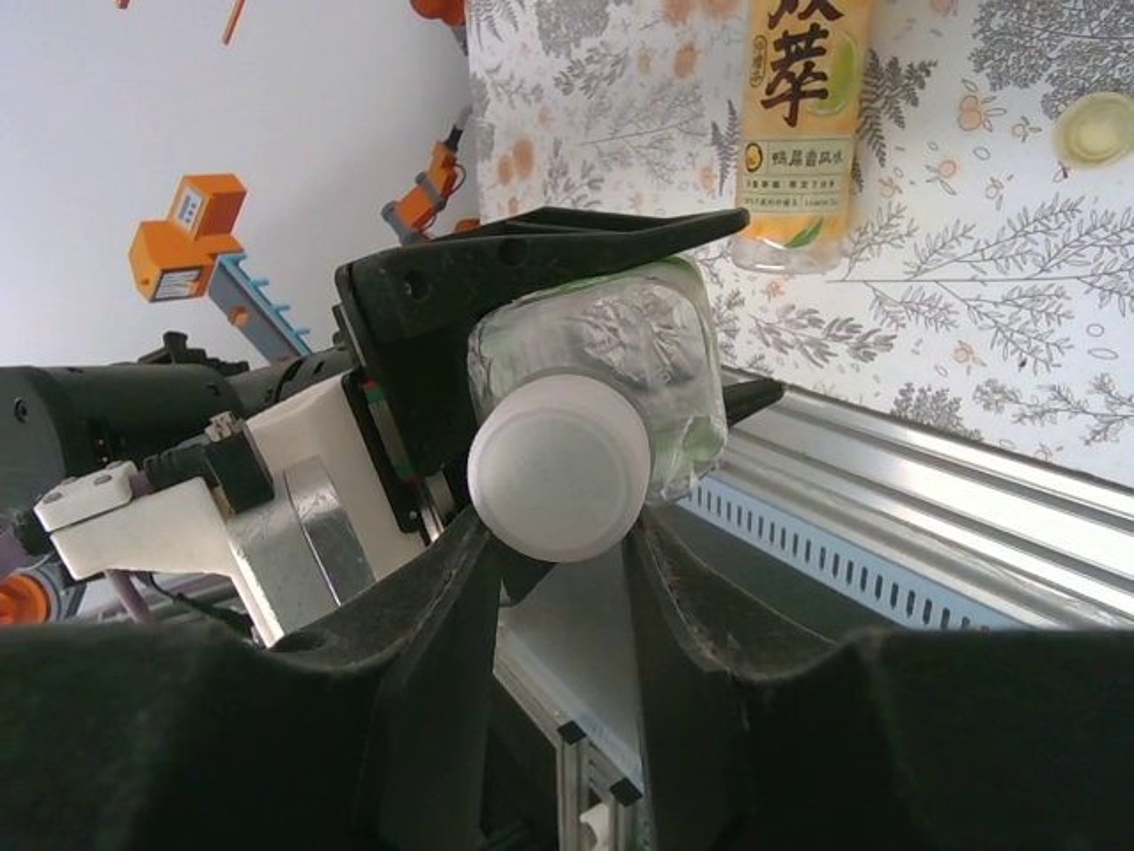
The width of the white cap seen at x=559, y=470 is 32 mm.
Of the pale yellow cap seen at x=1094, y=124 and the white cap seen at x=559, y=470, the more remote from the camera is the pale yellow cap.
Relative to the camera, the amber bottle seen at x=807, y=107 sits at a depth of 355 mm.
